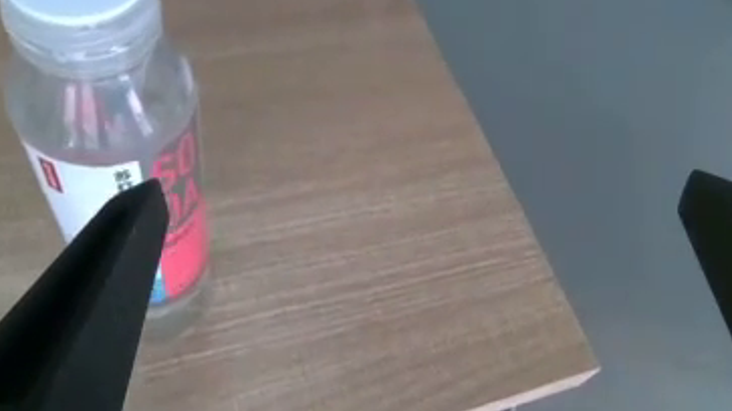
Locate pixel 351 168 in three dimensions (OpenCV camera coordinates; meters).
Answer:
(-0.008, -0.023, 0.403)

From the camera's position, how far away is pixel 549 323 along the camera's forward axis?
0.370 metres

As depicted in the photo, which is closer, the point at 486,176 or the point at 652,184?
the point at 486,176

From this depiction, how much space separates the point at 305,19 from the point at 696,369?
46.38 inches

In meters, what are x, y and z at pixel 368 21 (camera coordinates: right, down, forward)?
(0.002, -0.130, 0.471)

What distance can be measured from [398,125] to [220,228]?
0.440ft

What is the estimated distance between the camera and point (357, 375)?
336mm

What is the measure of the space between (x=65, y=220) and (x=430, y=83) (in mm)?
280

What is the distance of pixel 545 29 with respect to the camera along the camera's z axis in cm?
169.6

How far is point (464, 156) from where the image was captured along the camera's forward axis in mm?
422

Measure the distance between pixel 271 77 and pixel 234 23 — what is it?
0.053 m

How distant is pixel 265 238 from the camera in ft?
1.204

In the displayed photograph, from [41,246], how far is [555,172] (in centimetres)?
128.1

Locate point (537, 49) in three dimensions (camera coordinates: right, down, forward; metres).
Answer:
(0.428, -0.389, 1.653)

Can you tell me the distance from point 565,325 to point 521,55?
4.465 feet

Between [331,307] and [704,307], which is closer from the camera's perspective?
[331,307]

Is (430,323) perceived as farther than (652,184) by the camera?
No

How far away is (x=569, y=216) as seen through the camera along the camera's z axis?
142.2 centimetres

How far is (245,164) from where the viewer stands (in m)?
0.390

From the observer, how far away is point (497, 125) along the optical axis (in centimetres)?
150.8

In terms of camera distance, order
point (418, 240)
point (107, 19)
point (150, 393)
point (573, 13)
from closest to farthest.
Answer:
1. point (107, 19)
2. point (150, 393)
3. point (418, 240)
4. point (573, 13)

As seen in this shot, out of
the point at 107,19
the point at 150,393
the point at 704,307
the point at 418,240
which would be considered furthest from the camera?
the point at 704,307

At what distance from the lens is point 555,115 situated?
1.554 meters
